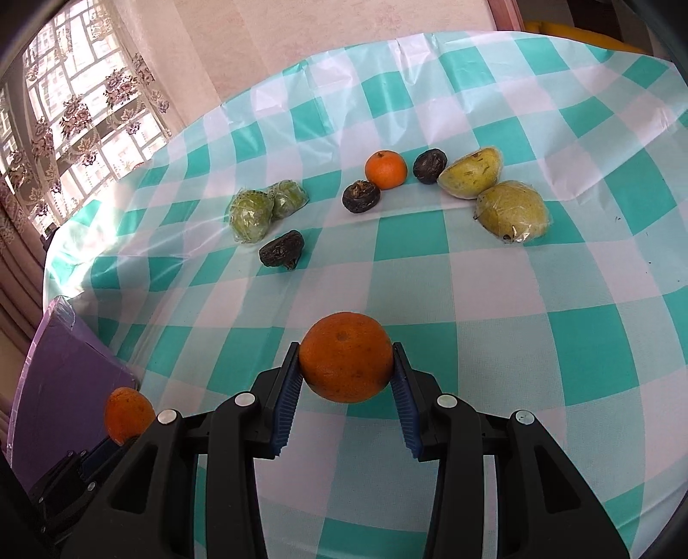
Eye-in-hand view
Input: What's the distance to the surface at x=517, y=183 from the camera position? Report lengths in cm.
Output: Around 15.9 centimeters.
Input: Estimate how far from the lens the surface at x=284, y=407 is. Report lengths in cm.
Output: Around 8.2 centimeters.
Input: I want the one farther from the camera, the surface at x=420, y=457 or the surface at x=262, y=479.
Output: The surface at x=262, y=479.
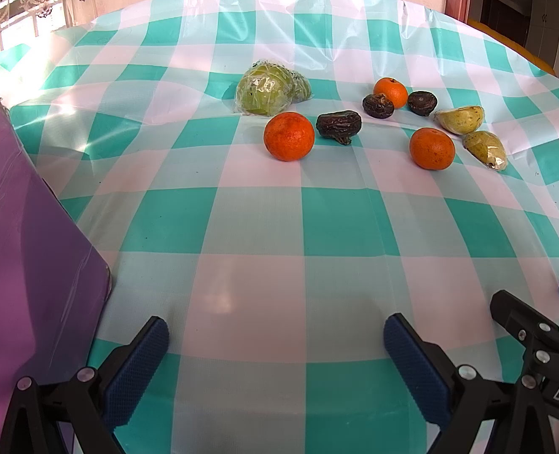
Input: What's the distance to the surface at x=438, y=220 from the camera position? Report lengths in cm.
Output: Around 15.7 centimeters.
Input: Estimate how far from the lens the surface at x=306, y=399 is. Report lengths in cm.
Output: Around 9.1 centimeters.
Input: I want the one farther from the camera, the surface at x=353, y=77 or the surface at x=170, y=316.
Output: The surface at x=353, y=77.
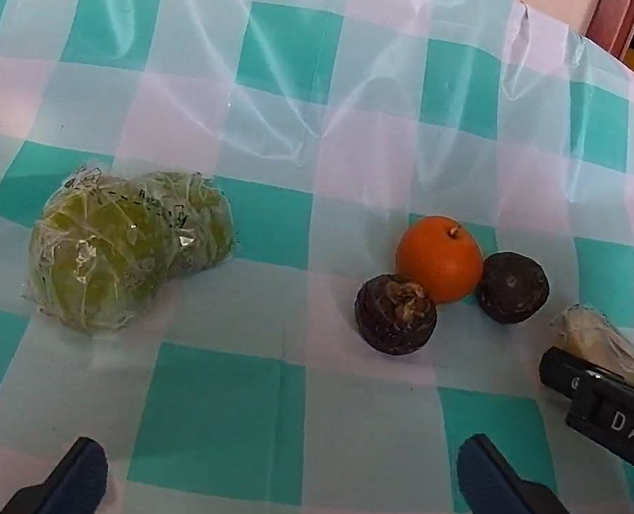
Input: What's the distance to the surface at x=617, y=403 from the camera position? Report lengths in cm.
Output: Around 12.8 centimeters.
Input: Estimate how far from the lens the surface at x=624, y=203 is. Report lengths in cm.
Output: Around 25.1 centimeters.
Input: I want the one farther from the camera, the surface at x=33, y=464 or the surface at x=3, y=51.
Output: The surface at x=3, y=51.
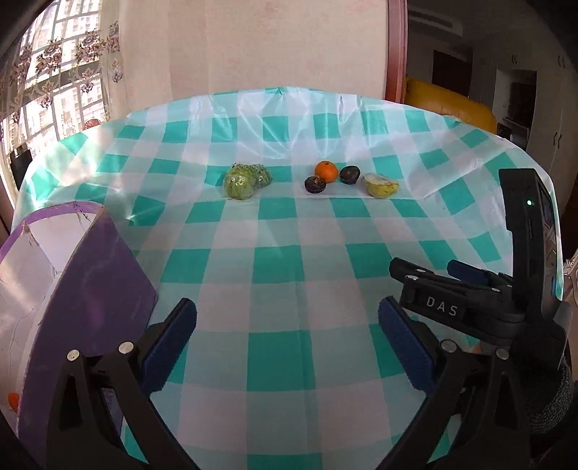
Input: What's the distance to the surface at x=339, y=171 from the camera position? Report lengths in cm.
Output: Around 42.4 centimeters.
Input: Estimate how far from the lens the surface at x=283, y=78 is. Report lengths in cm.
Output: Around 72.9 centimeters.
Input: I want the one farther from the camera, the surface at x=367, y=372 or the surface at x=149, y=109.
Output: The surface at x=149, y=109.
